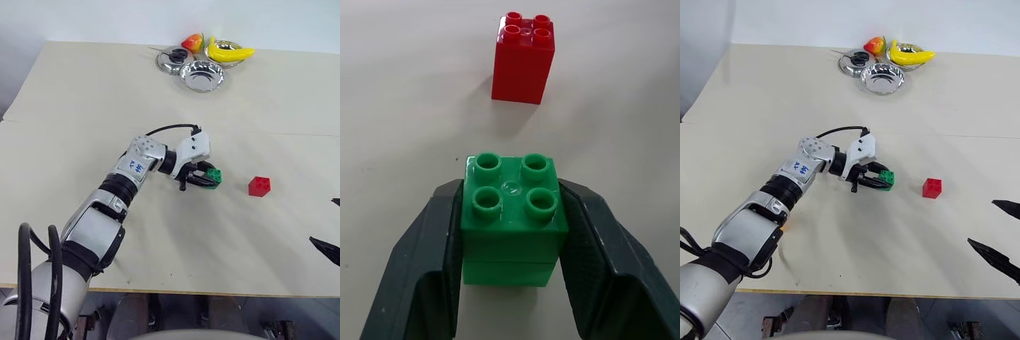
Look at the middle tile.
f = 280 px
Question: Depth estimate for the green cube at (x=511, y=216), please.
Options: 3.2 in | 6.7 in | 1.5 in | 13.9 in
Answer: 3.2 in

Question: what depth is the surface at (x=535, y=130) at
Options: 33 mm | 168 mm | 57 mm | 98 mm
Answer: 168 mm

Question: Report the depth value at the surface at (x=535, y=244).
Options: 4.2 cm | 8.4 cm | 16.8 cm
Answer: 8.4 cm

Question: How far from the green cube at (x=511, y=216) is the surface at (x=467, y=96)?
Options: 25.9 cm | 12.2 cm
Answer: 12.2 cm

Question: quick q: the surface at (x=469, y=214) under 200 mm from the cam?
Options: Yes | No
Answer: Yes

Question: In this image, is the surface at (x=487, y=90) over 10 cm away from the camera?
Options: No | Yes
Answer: Yes

